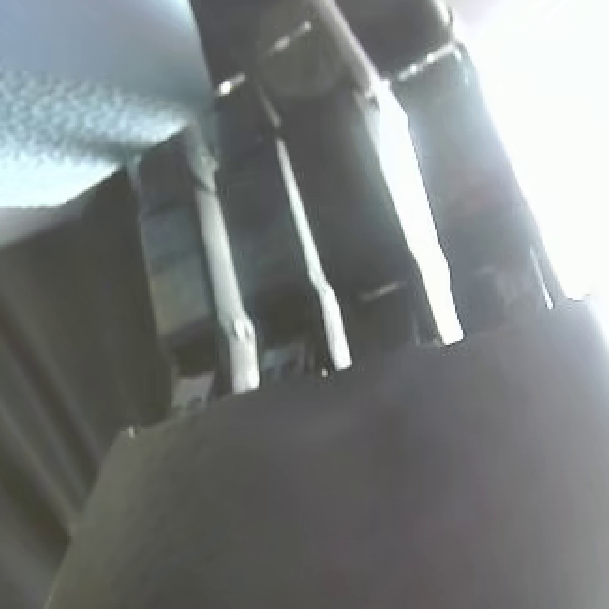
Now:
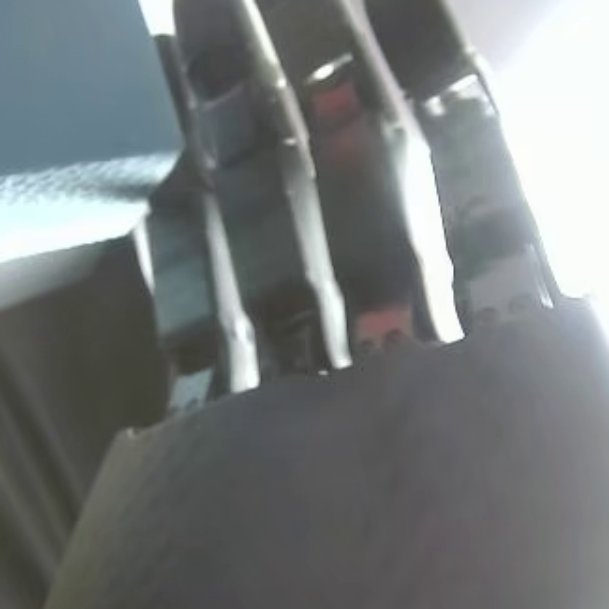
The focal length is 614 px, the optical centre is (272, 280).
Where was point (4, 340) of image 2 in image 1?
[1, 281]
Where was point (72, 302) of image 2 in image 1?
[68, 243]
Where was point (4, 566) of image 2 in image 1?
[14, 503]
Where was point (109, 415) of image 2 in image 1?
[113, 359]
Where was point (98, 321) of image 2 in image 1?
[95, 262]
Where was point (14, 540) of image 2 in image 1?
[22, 478]
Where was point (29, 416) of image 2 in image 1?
[30, 357]
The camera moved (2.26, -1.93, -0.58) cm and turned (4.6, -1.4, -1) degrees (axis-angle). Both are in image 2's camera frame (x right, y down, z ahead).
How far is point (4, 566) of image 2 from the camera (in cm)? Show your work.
Match in image 1: (14, 503)
Lens distortion: small
With the camera's turn undone = (14, 503) rotated by (-4.6, 1.4, 1) degrees = (19, 553)
Disparity in x = 19 - 4 = 15 px
Pixels from centre = 19 - 272 = -253 px
Depth = (focal length · move right - pixels from centre · move ahead) / disparity = (614 · 2.26 - (-253) · (-0.58)) / 15 = (1387.64 - 146.74) / 15 = 1240.9 / 15 = 82.7 cm
